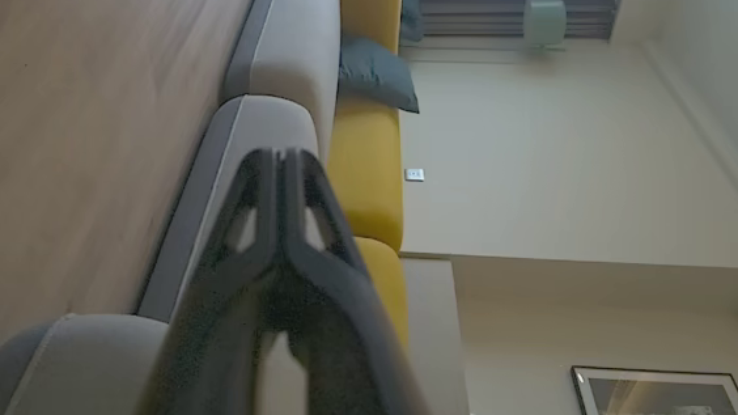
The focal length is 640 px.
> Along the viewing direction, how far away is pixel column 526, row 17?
Roughly 3790 millimetres from the viewpoint.
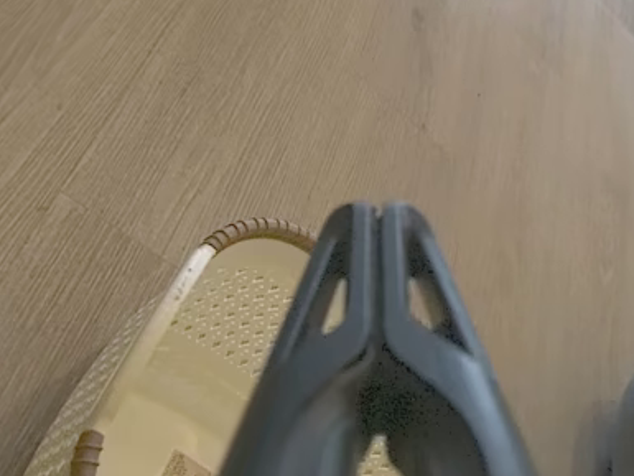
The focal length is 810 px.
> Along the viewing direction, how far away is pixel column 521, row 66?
Roughly 1062 millimetres from the viewpoint.
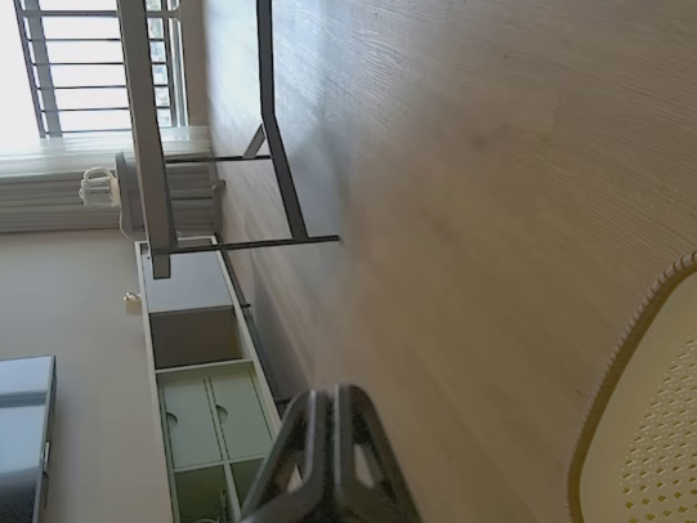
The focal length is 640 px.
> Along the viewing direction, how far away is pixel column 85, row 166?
Roughly 3443 millimetres from the viewpoint.
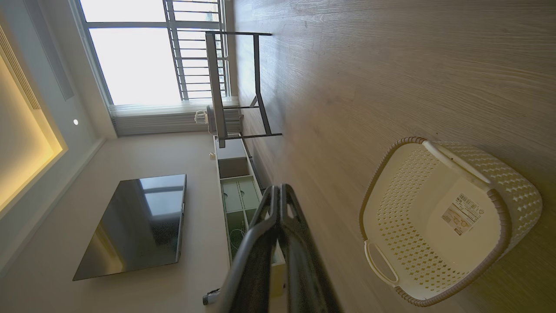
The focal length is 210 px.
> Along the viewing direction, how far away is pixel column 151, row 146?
Roughly 3148 millimetres from the viewpoint.
